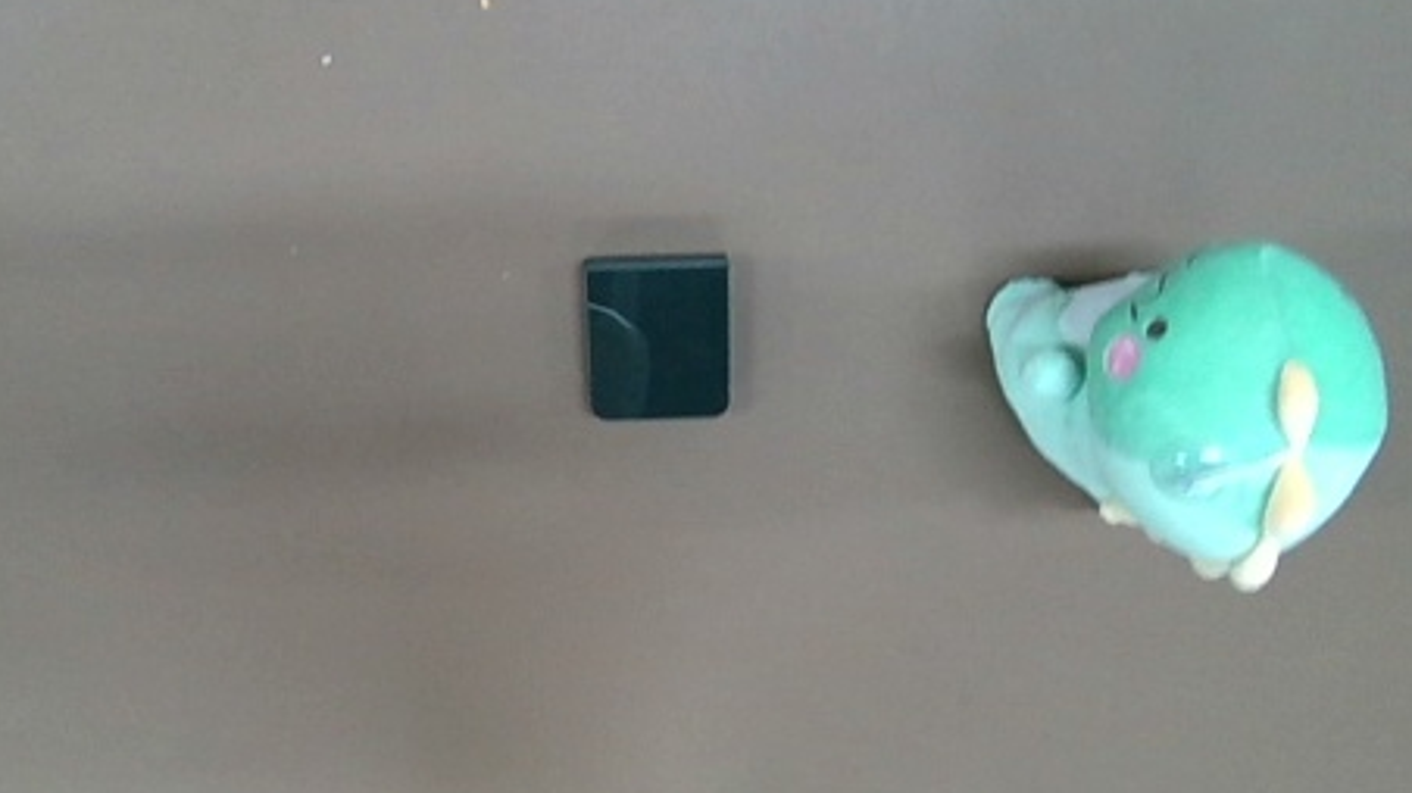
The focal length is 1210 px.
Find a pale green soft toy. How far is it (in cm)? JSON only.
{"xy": [1207, 391], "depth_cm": 43.8}
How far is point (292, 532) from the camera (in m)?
0.67
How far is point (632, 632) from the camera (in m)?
0.68
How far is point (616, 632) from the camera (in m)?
0.68
